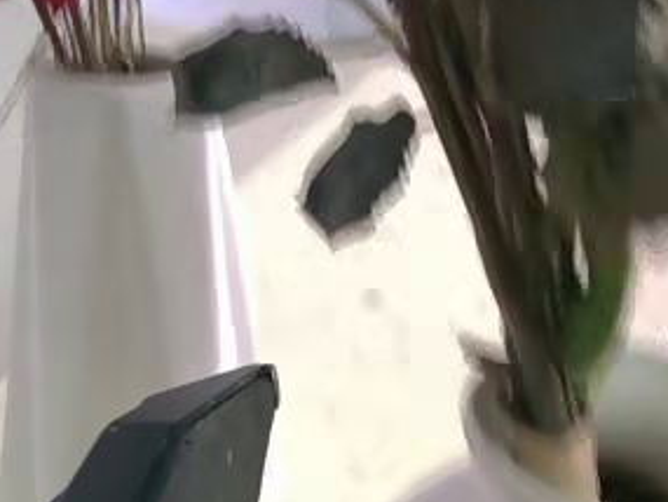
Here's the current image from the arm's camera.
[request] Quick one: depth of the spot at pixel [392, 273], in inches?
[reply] 18.6 inches
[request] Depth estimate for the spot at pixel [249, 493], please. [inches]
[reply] 3.8 inches
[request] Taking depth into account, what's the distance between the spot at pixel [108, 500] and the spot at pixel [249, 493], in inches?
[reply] 1.1 inches
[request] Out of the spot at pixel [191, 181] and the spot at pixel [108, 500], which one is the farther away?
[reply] The spot at pixel [191, 181]
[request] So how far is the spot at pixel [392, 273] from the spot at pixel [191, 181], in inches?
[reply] 9.4 inches
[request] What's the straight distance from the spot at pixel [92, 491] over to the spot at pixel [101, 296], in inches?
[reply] 6.8 inches
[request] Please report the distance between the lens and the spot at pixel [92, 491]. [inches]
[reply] 2.9 inches
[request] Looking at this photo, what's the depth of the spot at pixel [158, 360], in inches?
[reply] 9.9 inches
